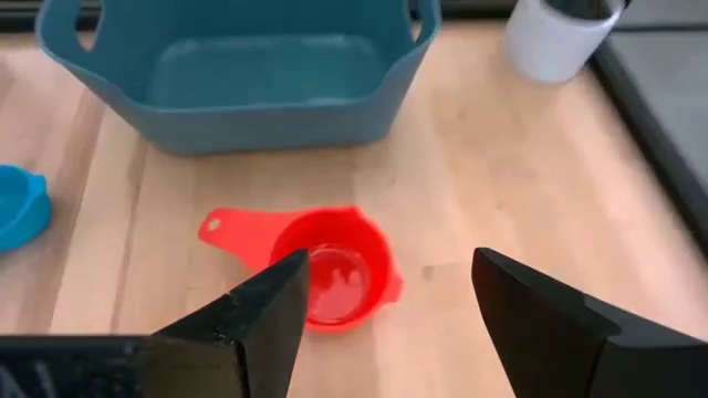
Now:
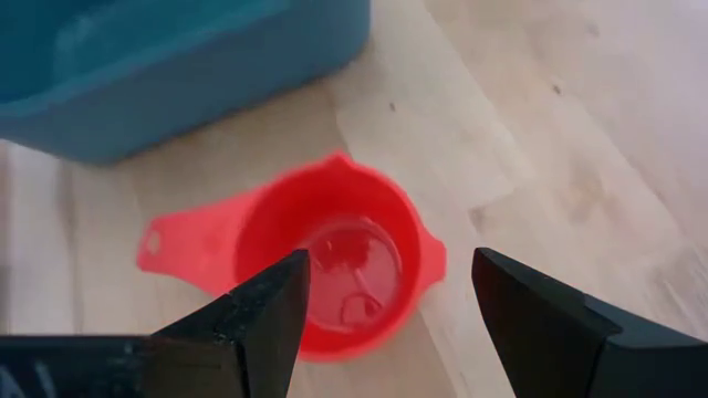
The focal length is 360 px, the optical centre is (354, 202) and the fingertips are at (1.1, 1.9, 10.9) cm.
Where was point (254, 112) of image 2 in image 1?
[296, 153]
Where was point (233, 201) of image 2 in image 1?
[279, 215]
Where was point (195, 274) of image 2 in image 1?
[242, 255]
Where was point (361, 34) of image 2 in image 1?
[384, 129]
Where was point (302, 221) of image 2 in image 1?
[314, 241]
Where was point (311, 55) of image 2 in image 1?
[351, 134]
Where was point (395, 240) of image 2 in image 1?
[371, 270]
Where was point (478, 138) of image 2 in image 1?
[442, 220]
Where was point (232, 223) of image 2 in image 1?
[273, 229]
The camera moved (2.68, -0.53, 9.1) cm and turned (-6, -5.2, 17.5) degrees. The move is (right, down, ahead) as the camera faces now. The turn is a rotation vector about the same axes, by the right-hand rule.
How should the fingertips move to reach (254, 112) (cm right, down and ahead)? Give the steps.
Match in image 1: (296, 153)
Lens distortion: small
With the camera's turn undone = (296, 153) rotated by (6, 5.2, -17.5) degrees = (310, 130)
Disparity in x = 310 - 254 = 56 px
Pixels from centre = 310 - 354 = -44 px
Depth = (focal length × move right - pixels from centre × move ahead) / disparity = (360 × 2.68 - (-44) × 9.1) / 56 = (964.8 - (-400.4)) / 56 = 1365.2 / 56 = 24.4 cm
Right of the camera = (x - centre x) × depth / focal length = (254 - 354) × 24.4 / 360 = -6.8 cm
Down from the camera = (y - centre y) × depth / focal length = (112 - 202) × 24.4 / 360 = -6.1 cm
From the fingertips = (right, down, depth) - fingertips = (-6.8, -6.1, 24.4) - (1.1, 1.9, 10.9) = (-7.9, -8.0, 13.5) cm
If I closed now, would that point be between the fingertips? no
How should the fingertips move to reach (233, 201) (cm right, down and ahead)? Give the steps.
Match in image 1: (279, 215)
Lens distortion: small
With the camera's turn undone = (279, 215) rotated by (6, 5.2, -17.5) degrees = (314, 195)
Disparity in x = 314 - 233 = 81 px
Pixels from centre = 314 - 354 = -40 px
Depth = (focal length × move right - pixels from centre × move ahead) / disparity = (360 × 2.68 - (-40) × 9.1) / 81 = (964.8 - (-364)) / 81 = 1328.8 / 81 = 16.4 cm
Right of the camera = (x - centre x) × depth / focal length = (233 - 354) × 16.4 / 360 = -5.5 cm
Down from the camera = (y - centre y) × depth / focal length = (201 - 202) × 16.4 / 360 = 0.0 cm
From the fingertips = (right, down, depth) - fingertips = (-5.5, 0.0, 16.4) - (1.1, 1.9, 10.9) = (-6.6, -1.9, 5.5) cm
If I closed now, would that point be between the fingertips? no
